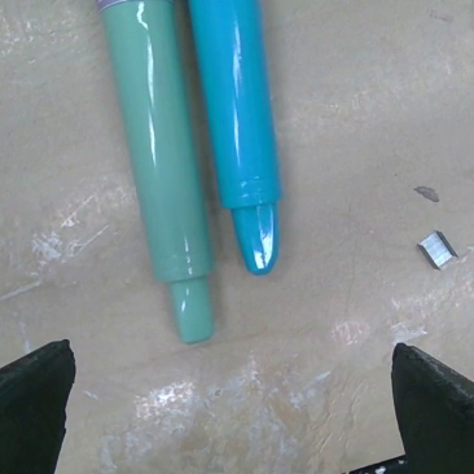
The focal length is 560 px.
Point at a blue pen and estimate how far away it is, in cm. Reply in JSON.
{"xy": [229, 78], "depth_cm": 25.9}
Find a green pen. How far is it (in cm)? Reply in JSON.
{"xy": [158, 143], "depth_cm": 26.3}
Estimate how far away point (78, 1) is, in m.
0.283
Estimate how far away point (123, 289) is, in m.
0.305
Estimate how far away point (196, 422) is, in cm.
31.7
